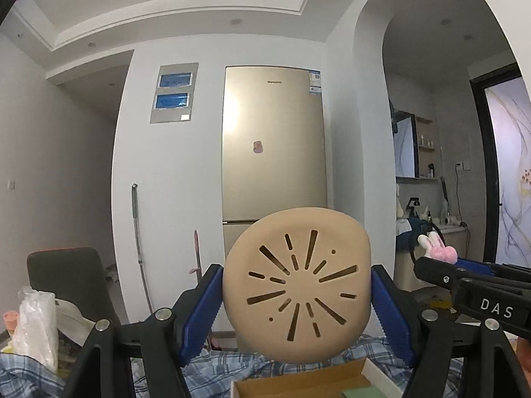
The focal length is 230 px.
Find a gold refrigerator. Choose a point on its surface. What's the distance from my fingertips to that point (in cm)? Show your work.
Where the fingertips would meet: at (296, 266), depth ≈ 13.1 cm
Gold refrigerator: at (274, 161), depth ≈ 110.7 cm
Forward = object depth - fingertip depth = 110.7 - 13.1 = 97.6 cm
Right of the fingertips ≈ -10.7 cm
Down from the fingertips ≈ -24.9 cm
Straight-line distance = √(forward² + right² + down²) = √(97.6² + (-10.7)² + (-24.9)²) = 101.3 cm
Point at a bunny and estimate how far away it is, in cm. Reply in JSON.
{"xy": [434, 246], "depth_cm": 17.5}
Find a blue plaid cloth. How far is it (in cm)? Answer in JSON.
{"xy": [211, 371], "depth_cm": 33.9}
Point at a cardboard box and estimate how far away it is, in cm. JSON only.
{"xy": [312, 393], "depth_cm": 29.6}
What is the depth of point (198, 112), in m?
1.476
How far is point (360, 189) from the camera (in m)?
1.368
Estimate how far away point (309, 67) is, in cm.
168.3
